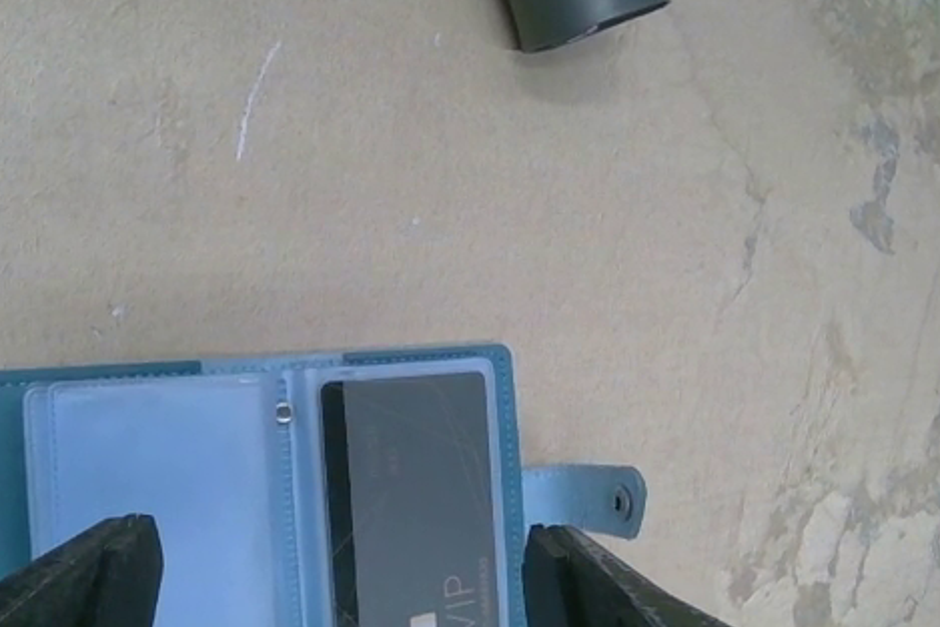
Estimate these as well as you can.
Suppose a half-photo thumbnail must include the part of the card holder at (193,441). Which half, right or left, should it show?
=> Left
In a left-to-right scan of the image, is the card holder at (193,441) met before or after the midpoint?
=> Before
